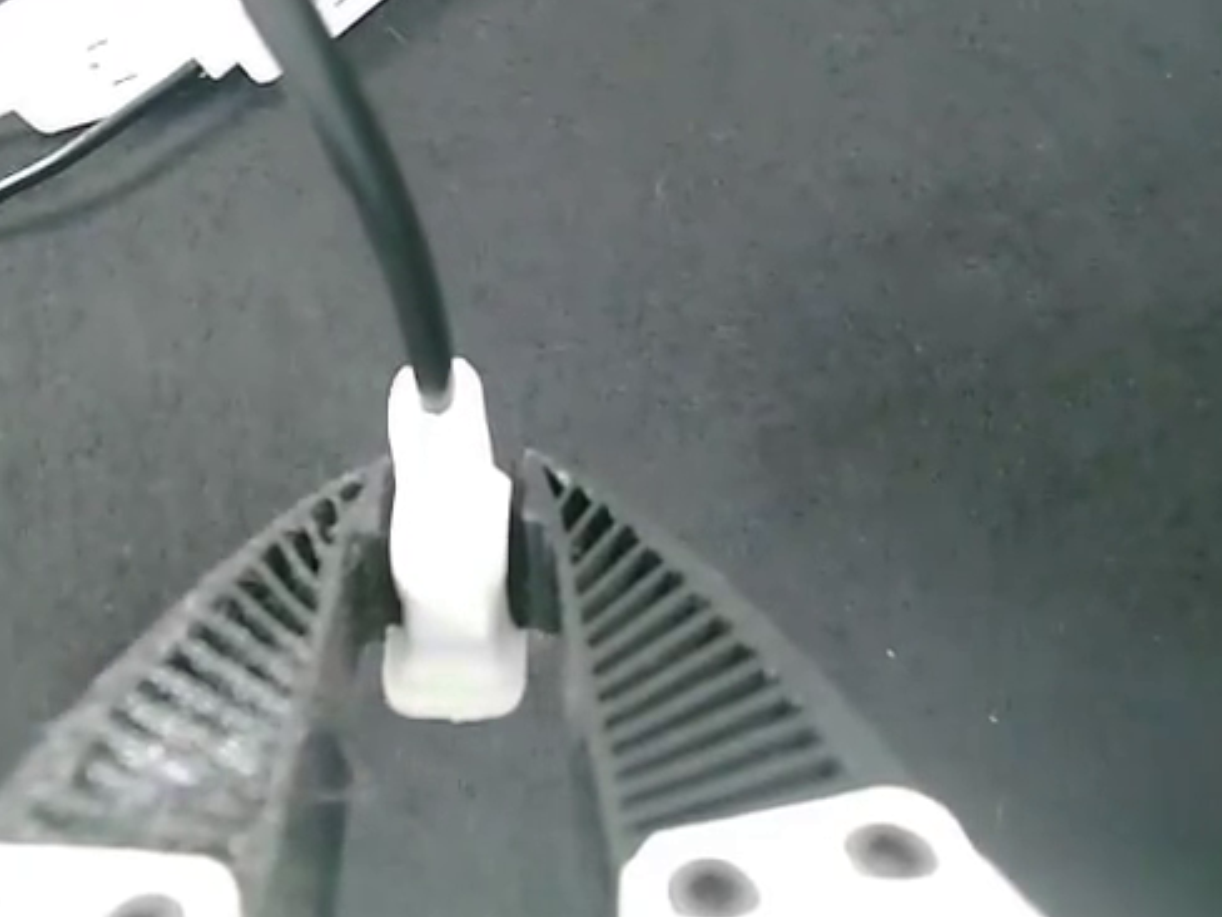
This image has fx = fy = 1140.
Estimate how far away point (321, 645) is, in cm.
9.9
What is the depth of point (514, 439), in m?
0.229
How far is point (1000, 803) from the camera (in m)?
0.190
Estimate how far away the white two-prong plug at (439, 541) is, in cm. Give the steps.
Real size ≈ 1.3 cm
Edges: (389, 541), (507, 541)
Size in the image = 507 − 389 = 118 px
Depth = focal length × real size ÷ size in the image = 1140 × 1.3 ÷ 118 = 12.6 cm
